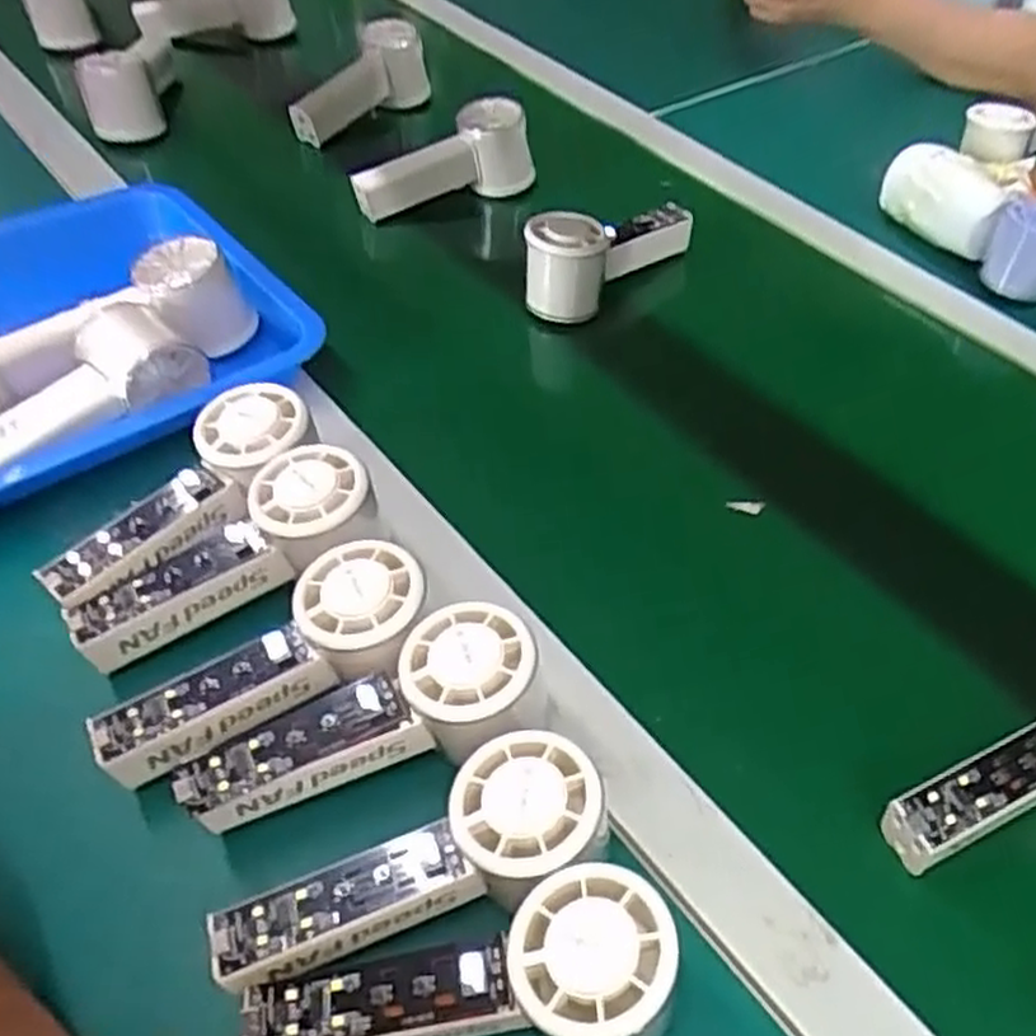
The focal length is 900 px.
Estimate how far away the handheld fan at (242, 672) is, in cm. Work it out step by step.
Edge pixels: (101, 770), (414, 559)
Real size ≈ 16.4 cm
Apparent size = sqrt((414 - 101)^2 + (770 - 559)^2) = 377 px
Distance = focal length * real size / apparent size = 900 * 16.4 / 377 = 39.2 cm
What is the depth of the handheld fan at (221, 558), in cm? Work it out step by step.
Edge pixels: (69, 632), (366, 475)
Real size ≈ 16.1 cm
Apparent size = sqrt((366 - 69)^2 + (632 - 475)^2) = 336 px
Distance = focal length * real size / apparent size = 900 * 16.1 / 336 = 43.1 cm
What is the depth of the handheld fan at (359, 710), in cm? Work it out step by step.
Edge pixels: (195, 819), (530, 634)
Real size ≈ 16.3 cm
Apparent size = sqrt((530 - 195)^2 + (819 - 634)^2) = 383 px
Distance = focal length * real size / apparent size = 900 * 16.3 / 383 = 38.3 cm
